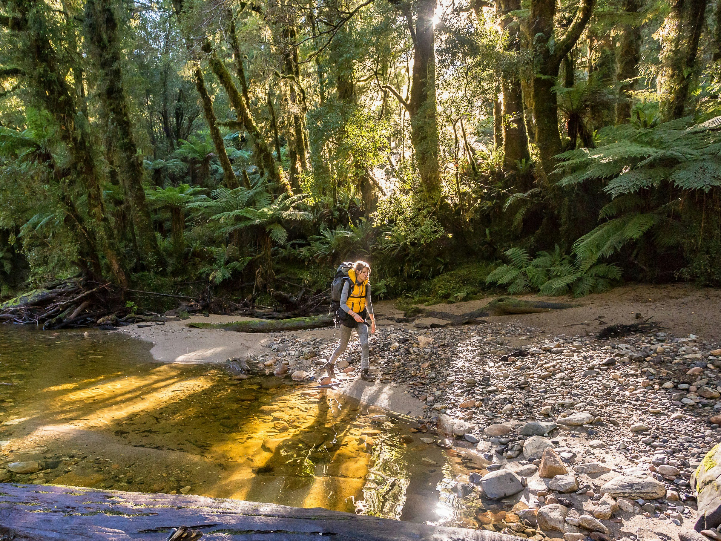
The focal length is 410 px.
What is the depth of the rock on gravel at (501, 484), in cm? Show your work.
Opposite edges: (482, 492), (520, 478)
True size ≈ 30.8 cm
Size in the image = sqrt((520 - 482)^2 + (492 - 478)^2) = 40 px
Distance = focal length * true size / size in the image = 410 * 30.8 / 40 = 315.7 cm
